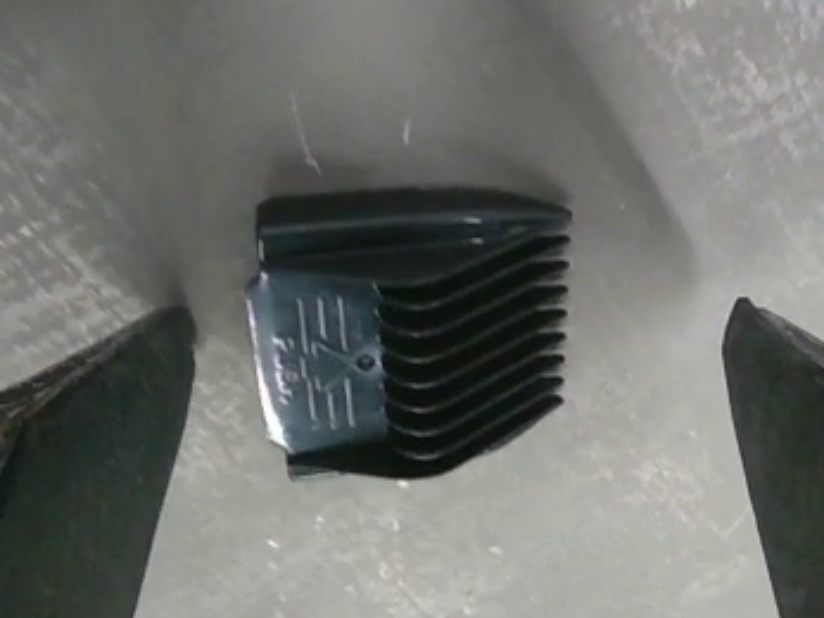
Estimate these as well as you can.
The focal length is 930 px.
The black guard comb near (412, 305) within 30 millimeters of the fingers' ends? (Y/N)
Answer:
Y
